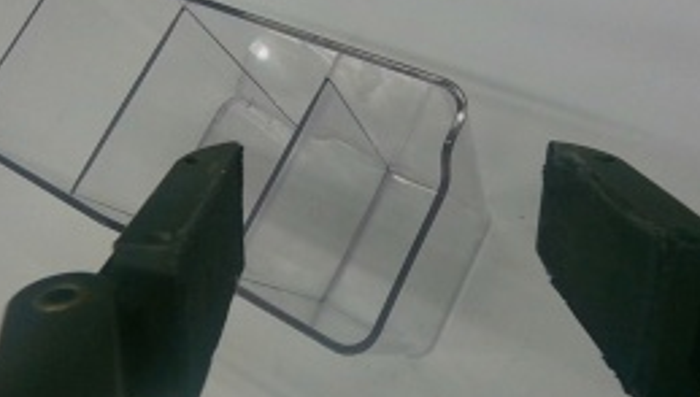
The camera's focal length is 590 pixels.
* **the spot at (217, 209) distance from viewpoint (centimeters):** 8
* **the spot at (25, 271) distance from viewpoint (centimeters):** 26
* **the spot at (50, 25) distance from viewpoint (centimeters):** 30
